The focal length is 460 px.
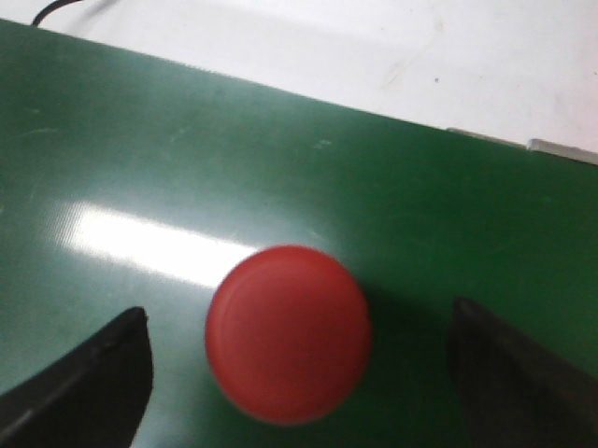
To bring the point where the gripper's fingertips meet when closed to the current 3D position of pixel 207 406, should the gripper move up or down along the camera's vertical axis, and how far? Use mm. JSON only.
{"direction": "down", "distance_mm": 39}

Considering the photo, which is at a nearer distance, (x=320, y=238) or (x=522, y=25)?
(x=320, y=238)

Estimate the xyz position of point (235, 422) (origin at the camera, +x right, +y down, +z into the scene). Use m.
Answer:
(-0.024, 0.076, 0.167)

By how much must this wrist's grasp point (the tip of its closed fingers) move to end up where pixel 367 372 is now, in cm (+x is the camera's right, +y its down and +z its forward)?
(2.3, 2.6, 5.1)

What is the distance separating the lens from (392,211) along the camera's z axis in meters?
0.179

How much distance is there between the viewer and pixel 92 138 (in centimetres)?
18.8

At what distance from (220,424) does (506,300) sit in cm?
11.5

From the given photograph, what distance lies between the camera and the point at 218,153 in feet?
0.609

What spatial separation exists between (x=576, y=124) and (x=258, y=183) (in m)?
0.189

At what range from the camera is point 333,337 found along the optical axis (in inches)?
3.99

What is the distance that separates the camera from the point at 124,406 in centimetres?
9.9

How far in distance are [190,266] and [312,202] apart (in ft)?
0.177

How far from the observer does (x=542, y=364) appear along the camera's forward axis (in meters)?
0.082

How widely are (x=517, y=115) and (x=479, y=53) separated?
4.2 centimetres

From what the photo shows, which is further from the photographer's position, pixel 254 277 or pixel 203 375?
pixel 203 375

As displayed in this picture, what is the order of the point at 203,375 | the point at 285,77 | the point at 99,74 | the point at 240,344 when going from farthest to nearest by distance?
the point at 285,77 → the point at 99,74 → the point at 203,375 → the point at 240,344

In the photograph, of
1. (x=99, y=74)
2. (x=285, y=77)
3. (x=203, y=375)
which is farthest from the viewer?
(x=285, y=77)

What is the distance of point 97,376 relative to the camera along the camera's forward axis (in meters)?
0.088

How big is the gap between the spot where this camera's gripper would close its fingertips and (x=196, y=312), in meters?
0.071

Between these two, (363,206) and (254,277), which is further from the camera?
(363,206)

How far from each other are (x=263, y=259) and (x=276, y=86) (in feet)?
0.584

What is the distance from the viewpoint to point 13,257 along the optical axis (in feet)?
0.591

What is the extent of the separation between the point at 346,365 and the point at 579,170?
0.448 feet

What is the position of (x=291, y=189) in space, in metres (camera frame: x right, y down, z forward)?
(-0.004, -0.010, 0.182)

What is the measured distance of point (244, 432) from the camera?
0.167m

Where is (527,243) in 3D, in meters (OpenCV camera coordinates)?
(0.086, 0.011, 0.176)

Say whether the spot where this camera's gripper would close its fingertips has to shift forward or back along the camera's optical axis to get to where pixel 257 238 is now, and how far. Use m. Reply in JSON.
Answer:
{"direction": "forward", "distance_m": 0.062}
